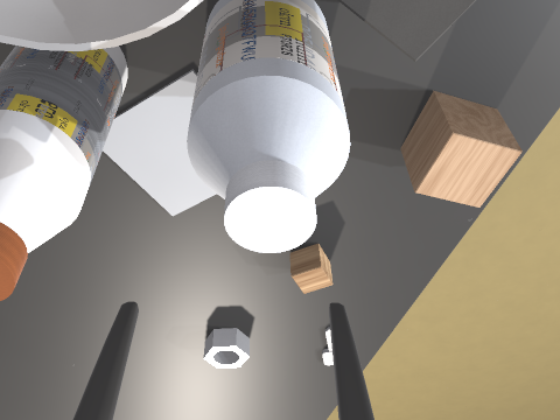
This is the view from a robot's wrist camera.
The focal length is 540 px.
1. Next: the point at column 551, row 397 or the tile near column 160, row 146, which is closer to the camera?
the tile near column 160, row 146
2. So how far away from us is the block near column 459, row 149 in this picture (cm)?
27 cm
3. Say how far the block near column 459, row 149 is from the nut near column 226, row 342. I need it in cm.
24 cm
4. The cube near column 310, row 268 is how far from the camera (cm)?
35 cm
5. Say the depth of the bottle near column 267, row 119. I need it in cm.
18 cm
